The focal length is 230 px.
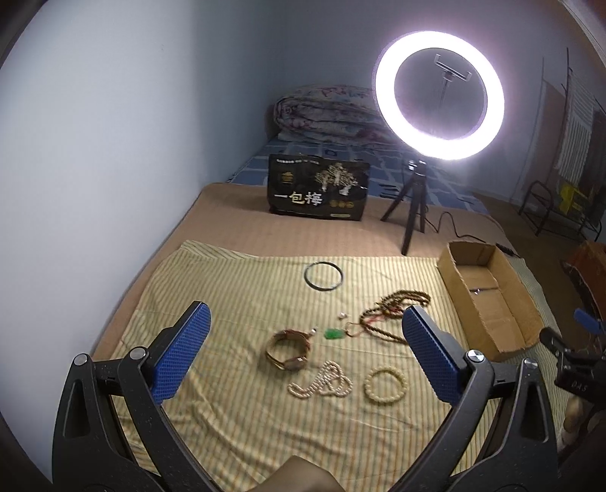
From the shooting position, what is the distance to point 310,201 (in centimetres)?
54.9

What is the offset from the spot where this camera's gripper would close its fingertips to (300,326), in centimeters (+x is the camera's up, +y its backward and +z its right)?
(-9.7, -20.7, -0.5)

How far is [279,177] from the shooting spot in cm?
52.7

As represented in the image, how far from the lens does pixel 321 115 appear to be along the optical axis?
1063mm

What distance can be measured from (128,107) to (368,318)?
0.568 meters

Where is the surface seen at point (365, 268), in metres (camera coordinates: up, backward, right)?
(-0.056, -0.436, 0.119)

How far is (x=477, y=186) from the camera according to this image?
1596mm

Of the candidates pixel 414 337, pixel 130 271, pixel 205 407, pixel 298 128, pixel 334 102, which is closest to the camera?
pixel 414 337

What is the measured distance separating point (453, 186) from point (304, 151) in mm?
703

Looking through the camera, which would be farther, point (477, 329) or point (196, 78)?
point (196, 78)

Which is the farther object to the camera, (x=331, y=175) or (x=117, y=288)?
(x=331, y=175)

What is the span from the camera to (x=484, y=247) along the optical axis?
413 mm

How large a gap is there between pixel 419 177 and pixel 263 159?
2.244 ft

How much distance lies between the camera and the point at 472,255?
425mm

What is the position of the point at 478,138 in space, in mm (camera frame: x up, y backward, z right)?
(192, -323, 333)

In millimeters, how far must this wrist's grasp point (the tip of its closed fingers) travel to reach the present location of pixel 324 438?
221

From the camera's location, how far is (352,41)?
1.046 meters

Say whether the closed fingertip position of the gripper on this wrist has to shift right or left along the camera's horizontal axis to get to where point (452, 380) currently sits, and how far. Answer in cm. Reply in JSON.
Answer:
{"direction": "right", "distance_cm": 5.0}

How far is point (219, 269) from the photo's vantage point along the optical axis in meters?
0.414

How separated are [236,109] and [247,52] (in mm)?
274

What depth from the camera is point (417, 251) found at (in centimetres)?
49.1

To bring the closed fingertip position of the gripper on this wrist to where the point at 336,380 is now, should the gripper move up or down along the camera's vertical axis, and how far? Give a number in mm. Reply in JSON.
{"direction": "down", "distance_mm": 155}

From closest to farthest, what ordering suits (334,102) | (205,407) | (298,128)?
(205,407), (334,102), (298,128)

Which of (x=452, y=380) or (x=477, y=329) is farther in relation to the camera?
(x=477, y=329)

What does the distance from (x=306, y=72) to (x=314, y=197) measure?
1.143 metres

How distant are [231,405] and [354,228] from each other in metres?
0.447

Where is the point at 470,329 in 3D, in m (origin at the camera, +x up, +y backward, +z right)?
(-0.150, -0.295, 0.278)
